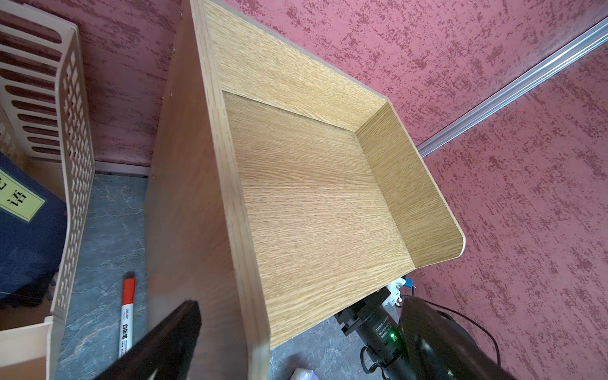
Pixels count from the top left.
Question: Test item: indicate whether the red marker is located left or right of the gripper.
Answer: left

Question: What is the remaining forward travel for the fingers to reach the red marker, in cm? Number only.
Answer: 20.7

